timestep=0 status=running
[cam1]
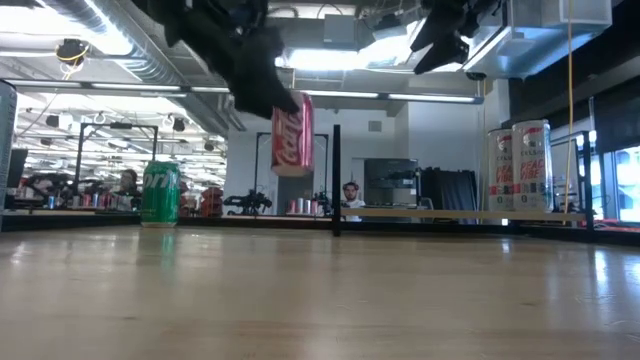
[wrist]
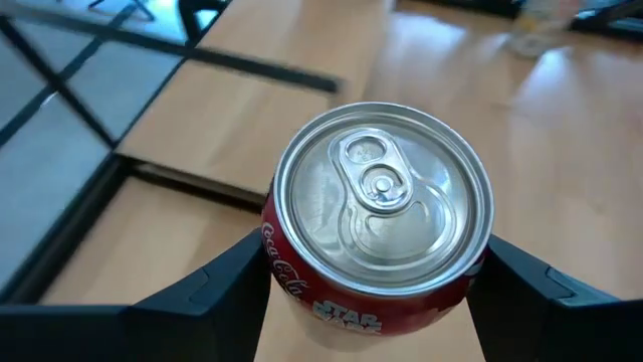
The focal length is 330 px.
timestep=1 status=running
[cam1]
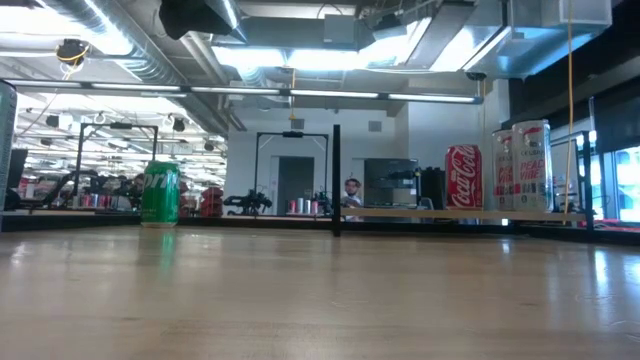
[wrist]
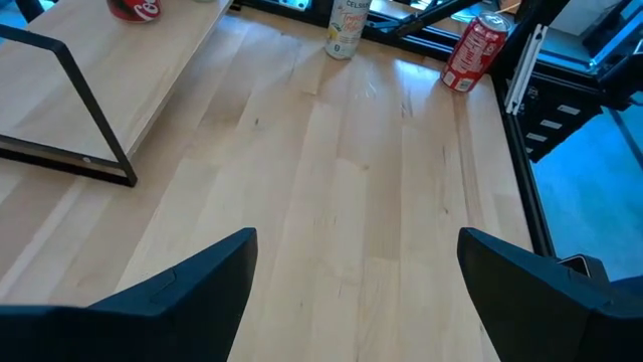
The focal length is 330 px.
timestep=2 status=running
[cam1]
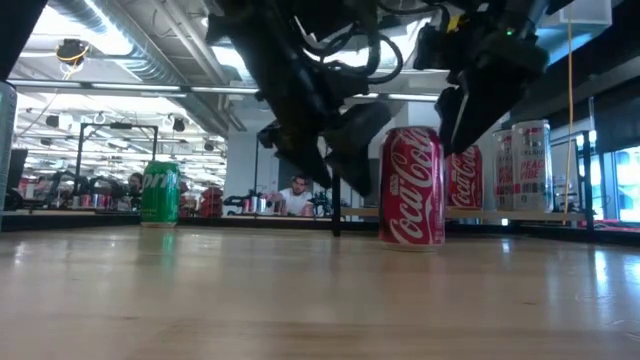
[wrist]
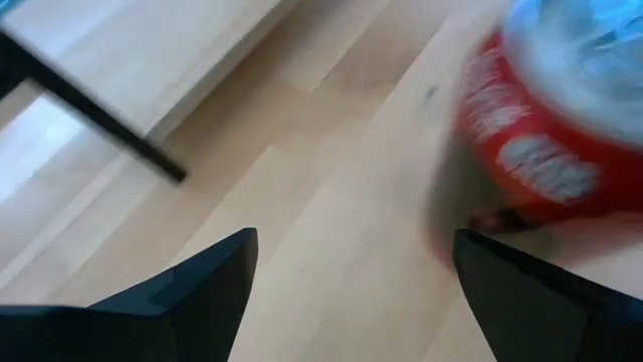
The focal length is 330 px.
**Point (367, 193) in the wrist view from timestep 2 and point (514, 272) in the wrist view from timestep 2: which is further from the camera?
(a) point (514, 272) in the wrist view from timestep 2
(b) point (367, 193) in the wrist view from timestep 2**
b

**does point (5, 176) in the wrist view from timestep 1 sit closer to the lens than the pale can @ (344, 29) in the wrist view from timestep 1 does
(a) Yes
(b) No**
a

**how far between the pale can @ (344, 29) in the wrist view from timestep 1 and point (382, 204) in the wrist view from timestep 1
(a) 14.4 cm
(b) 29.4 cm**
b

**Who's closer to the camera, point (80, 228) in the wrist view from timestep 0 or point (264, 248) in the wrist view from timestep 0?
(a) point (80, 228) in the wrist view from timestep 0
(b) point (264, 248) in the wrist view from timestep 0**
b

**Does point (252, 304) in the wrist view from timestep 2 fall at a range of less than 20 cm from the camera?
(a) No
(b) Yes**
b

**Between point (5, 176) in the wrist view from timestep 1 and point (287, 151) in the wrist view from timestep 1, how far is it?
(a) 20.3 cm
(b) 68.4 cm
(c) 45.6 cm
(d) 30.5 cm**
d

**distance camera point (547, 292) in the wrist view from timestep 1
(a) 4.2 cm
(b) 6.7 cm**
b

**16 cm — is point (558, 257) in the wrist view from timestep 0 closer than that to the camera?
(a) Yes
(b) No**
b

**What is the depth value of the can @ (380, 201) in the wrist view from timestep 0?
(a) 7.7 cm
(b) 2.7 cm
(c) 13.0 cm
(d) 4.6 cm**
a

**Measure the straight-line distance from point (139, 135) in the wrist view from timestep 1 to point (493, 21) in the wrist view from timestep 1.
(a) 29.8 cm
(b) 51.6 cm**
b

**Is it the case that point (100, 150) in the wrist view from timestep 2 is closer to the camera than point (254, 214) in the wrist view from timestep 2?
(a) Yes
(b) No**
b

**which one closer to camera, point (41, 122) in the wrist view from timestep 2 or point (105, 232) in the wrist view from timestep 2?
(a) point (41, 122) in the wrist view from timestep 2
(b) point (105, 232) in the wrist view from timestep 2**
b

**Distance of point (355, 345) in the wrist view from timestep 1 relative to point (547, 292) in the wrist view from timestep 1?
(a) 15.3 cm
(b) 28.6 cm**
b

